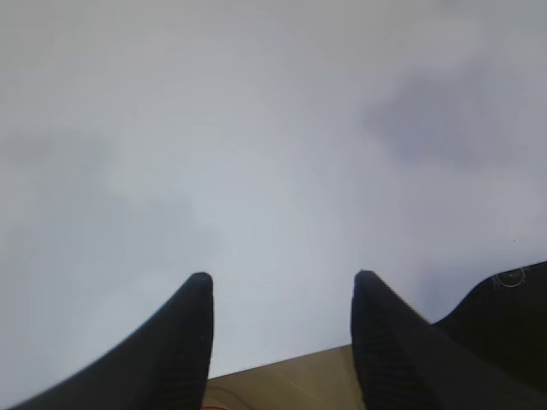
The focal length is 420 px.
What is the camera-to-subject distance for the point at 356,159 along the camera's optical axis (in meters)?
0.345

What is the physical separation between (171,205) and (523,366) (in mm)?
303

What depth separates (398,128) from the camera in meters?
0.341

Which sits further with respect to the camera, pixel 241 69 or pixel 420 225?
pixel 241 69

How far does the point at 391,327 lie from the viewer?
3.42 inches

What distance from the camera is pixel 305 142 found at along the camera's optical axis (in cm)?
35.3

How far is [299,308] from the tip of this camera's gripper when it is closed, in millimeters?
233

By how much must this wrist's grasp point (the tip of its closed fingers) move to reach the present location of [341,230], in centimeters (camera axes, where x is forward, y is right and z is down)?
(22.2, 5.3, 0.0)

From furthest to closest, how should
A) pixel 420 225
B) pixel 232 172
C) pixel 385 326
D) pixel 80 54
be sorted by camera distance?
pixel 80 54, pixel 232 172, pixel 420 225, pixel 385 326

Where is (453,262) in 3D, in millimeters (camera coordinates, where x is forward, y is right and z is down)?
(327, 138, 55)

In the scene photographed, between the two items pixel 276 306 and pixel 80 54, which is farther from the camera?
pixel 80 54

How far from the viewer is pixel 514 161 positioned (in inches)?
12.80

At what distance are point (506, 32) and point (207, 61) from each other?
245 millimetres

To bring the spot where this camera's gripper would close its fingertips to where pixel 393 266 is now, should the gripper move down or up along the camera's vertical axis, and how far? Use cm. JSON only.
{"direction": "down", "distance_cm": 2.8}

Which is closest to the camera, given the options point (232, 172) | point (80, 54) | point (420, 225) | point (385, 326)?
point (385, 326)

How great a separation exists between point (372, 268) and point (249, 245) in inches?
3.99

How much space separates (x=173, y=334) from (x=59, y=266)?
0.345 m

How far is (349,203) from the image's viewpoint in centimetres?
34.3

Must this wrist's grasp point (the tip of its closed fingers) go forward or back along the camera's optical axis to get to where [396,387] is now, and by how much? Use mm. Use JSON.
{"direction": "back", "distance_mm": 39}

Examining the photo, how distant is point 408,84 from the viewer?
0.343 metres

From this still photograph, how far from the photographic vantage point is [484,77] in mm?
334

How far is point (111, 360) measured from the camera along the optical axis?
76mm

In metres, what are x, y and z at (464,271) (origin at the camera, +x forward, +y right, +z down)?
(0.325, 0.146, 0.062)

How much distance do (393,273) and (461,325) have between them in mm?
61

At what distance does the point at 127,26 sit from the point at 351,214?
0.870 ft

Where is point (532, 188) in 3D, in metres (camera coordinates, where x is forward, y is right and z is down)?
(0.322, 0.195, -0.002)
